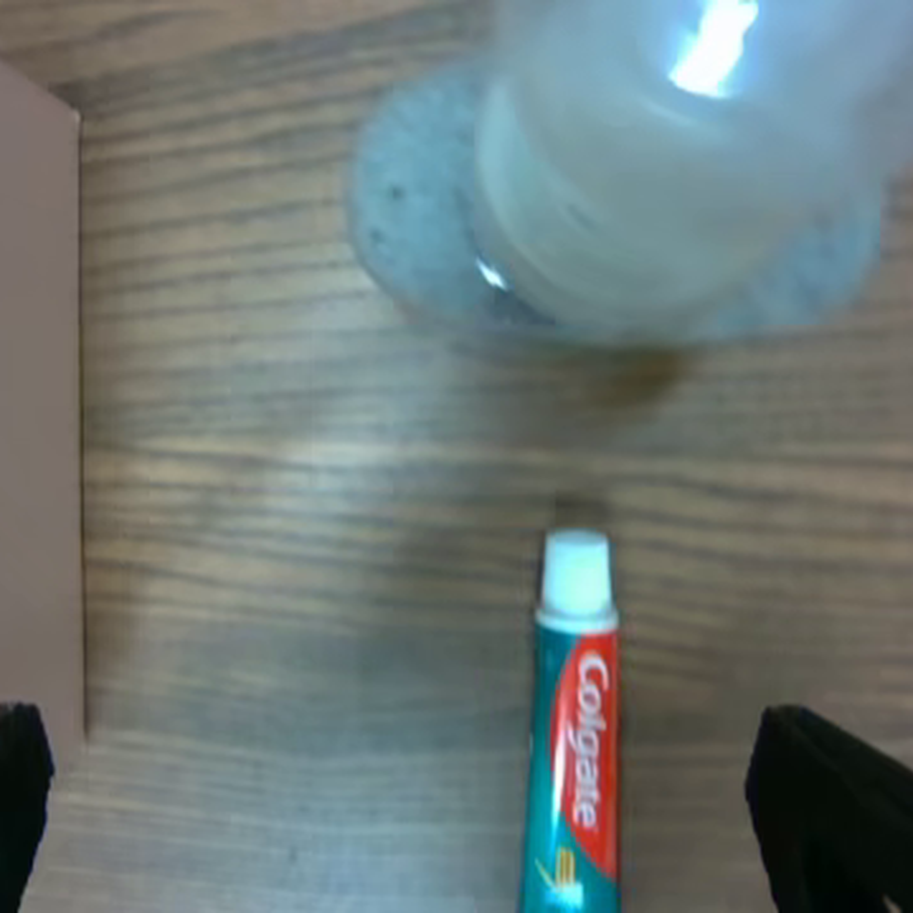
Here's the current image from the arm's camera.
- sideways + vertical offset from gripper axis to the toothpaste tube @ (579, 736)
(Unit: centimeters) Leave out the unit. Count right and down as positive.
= (4.9, 8.2)
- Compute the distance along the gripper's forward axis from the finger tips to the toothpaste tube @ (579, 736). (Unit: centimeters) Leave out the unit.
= 9.0
